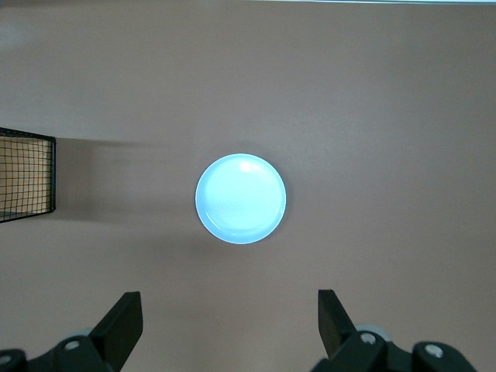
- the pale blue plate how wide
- 18.5 cm.
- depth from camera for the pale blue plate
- 62.7 cm.
